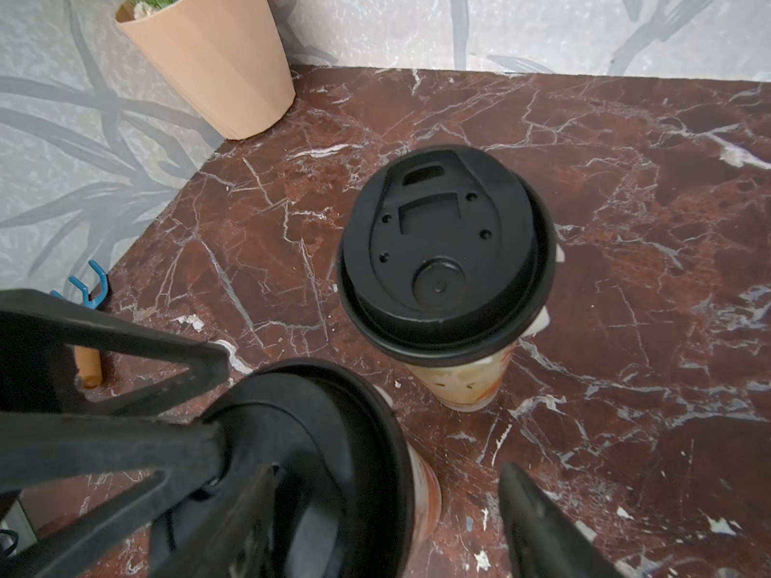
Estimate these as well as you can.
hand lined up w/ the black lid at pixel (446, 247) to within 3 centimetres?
no
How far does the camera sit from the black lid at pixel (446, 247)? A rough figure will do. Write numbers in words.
twelve centimetres
